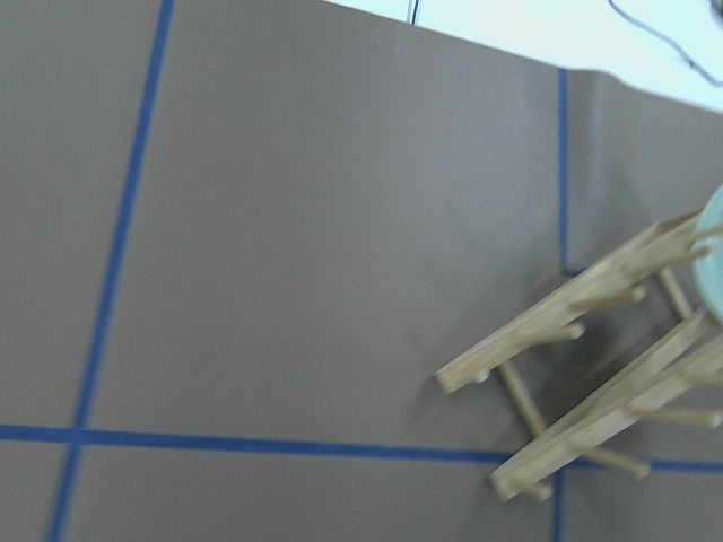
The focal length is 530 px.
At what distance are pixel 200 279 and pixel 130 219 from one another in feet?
0.23

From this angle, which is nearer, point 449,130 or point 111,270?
point 111,270

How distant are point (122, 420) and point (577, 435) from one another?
359 mm

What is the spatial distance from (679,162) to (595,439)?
1.138 ft

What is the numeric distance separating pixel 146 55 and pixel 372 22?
0.21 metres

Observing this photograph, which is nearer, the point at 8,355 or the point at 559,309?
the point at 8,355

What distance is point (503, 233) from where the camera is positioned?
0.51 meters

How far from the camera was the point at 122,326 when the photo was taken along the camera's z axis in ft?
1.29

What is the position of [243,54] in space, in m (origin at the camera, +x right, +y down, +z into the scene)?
(-0.105, -0.194, 0.464)

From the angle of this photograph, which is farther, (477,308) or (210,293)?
(477,308)

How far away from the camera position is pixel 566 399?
489 mm

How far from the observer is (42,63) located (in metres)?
0.41

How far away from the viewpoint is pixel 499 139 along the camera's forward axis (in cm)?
52.6

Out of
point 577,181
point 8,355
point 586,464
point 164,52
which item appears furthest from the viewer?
point 577,181

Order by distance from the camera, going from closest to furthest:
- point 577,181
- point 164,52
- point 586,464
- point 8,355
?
point 8,355 → point 164,52 → point 586,464 → point 577,181

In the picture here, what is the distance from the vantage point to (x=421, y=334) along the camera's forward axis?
46.1 centimetres

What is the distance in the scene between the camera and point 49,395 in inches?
14.64

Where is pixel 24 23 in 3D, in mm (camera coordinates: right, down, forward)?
(-269, -200, 415)

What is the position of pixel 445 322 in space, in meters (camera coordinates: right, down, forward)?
(0.075, 0.043, 0.470)

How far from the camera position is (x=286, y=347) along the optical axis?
0.43 m

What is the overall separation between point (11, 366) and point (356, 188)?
298 mm

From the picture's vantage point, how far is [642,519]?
1.605 ft

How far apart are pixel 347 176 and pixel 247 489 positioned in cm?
27.1
